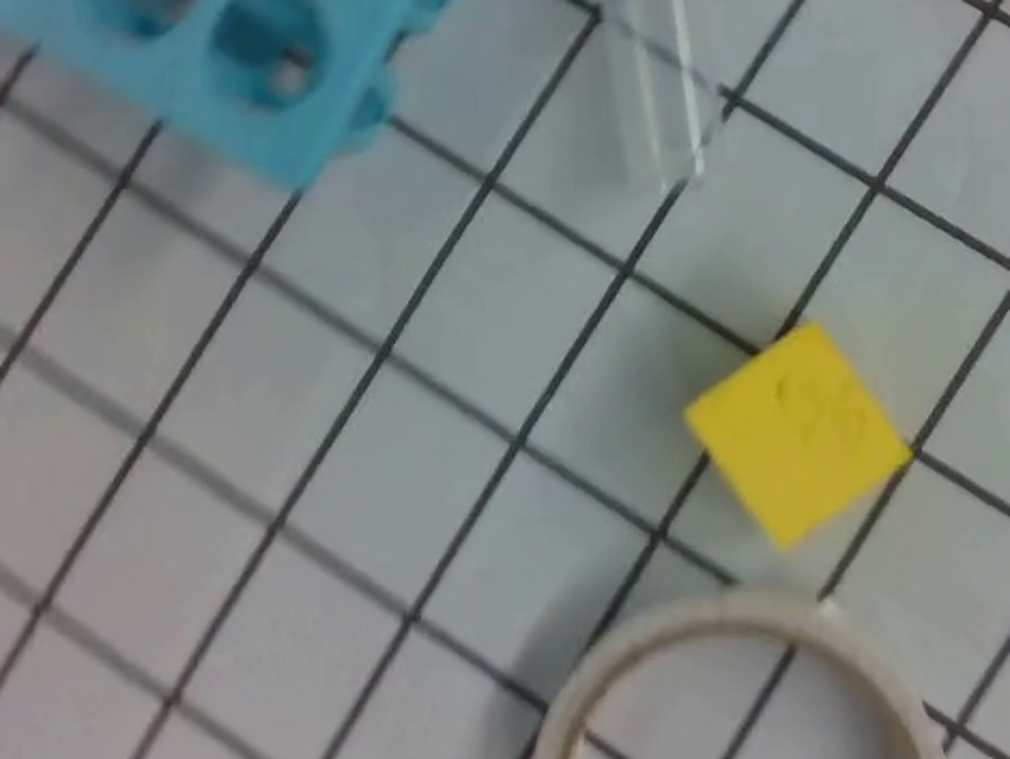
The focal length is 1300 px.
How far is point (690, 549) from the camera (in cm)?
31.8
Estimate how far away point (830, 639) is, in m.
0.293
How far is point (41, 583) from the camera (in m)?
0.337
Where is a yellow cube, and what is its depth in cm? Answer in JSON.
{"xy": [791, 428], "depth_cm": 28.3}
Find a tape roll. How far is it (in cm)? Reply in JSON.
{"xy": [821, 631], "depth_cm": 29.3}
